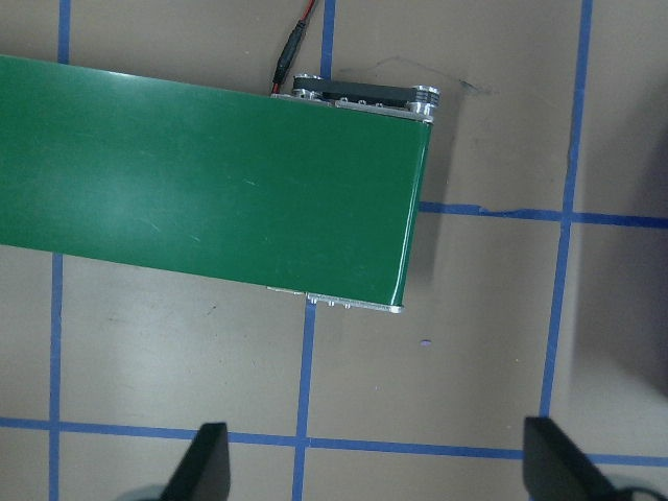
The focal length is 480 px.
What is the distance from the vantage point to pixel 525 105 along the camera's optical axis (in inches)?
18.19

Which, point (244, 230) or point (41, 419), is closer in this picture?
point (244, 230)

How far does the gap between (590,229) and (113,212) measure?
0.440 meters

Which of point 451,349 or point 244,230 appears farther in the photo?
point 451,349

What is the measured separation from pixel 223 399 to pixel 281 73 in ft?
1.059

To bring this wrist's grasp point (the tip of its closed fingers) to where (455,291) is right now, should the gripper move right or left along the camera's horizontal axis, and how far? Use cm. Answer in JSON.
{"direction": "right", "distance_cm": 10.4}

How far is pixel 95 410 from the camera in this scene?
485 millimetres

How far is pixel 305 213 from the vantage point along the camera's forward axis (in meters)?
0.396

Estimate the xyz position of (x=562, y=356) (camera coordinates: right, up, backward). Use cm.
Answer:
(22.4, -11.0, -48.7)

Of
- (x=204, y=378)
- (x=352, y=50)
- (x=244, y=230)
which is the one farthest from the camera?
(x=204, y=378)

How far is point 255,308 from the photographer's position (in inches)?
18.78

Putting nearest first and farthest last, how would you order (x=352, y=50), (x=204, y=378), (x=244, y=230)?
(x=244, y=230)
(x=352, y=50)
(x=204, y=378)

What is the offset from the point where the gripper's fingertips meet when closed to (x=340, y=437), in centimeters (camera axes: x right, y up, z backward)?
(-1.0, -13.4, -33.2)

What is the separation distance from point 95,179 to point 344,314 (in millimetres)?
253

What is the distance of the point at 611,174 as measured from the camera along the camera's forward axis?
470 millimetres

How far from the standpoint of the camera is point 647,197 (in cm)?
47.2

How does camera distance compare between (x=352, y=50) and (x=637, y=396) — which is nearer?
(x=352, y=50)

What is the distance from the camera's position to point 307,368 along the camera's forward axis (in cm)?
48.4

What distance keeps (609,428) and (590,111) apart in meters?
0.322

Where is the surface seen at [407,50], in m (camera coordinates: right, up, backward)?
(0.063, 0.186, -0.455)

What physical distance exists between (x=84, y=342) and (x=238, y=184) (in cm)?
24.0

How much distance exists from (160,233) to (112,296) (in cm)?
12.4

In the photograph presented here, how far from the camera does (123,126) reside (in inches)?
15.33

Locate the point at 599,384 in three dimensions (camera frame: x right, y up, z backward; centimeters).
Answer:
(26.4, -14.0, -49.0)

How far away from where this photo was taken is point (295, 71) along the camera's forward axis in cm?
45.4

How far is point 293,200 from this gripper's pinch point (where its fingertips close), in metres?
0.260

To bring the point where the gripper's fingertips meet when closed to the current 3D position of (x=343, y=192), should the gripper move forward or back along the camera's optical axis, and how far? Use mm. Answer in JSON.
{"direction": "forward", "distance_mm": 235}
